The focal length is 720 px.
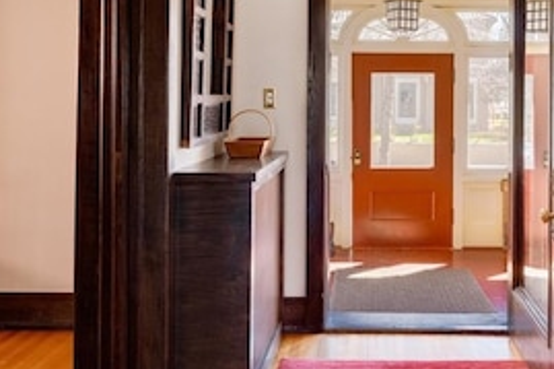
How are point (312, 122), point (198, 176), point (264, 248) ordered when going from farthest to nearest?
point (312, 122) > point (264, 248) > point (198, 176)

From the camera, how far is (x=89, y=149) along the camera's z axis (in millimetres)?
2850

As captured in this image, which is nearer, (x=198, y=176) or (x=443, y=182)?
(x=198, y=176)

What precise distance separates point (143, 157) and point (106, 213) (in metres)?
0.25

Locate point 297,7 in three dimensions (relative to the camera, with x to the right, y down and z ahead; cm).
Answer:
(12, -103, 412)

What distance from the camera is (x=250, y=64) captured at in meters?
4.19

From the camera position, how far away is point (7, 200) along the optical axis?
4444 millimetres

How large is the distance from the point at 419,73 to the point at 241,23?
3063mm

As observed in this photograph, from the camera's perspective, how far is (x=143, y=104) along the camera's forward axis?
2.83m

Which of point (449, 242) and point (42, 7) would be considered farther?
point (449, 242)

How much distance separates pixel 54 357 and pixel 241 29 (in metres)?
2.00

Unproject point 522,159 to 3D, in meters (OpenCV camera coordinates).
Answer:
(1.33, -0.13, 3.81)

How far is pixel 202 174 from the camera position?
2944 millimetres

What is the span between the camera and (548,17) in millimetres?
3064

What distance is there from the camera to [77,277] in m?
2.92

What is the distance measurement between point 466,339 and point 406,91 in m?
3.31

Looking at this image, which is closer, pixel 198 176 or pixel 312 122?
pixel 198 176

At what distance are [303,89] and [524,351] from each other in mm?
1836

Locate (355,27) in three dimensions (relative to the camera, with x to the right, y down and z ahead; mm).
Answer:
(758, -1514, 6819)

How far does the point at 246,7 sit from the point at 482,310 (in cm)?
242

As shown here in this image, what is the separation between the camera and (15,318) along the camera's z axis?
14.8 feet

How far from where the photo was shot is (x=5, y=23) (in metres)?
4.32

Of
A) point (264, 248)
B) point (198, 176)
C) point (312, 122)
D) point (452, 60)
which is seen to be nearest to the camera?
point (198, 176)
